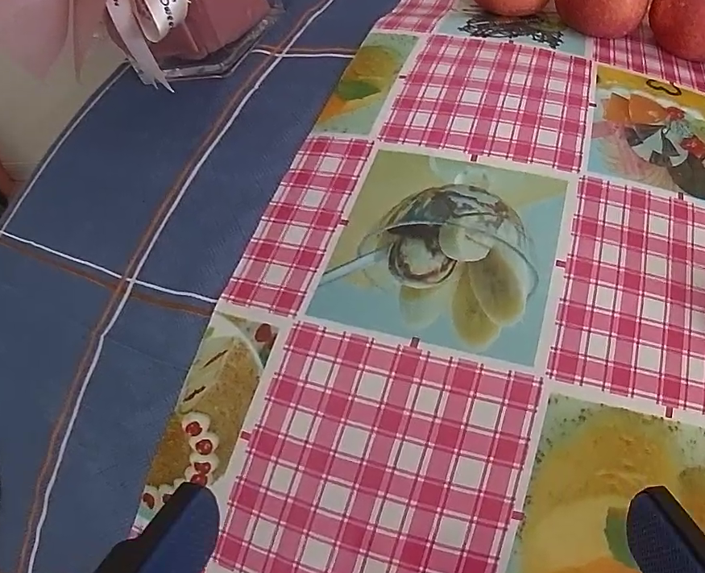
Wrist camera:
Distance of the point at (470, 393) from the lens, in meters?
0.208 m
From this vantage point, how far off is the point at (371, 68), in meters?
0.332 m
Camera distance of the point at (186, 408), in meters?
0.235 m
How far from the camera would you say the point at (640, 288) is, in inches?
8.5 in
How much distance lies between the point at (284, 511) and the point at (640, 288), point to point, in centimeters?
19.9 cm
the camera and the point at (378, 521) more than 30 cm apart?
no
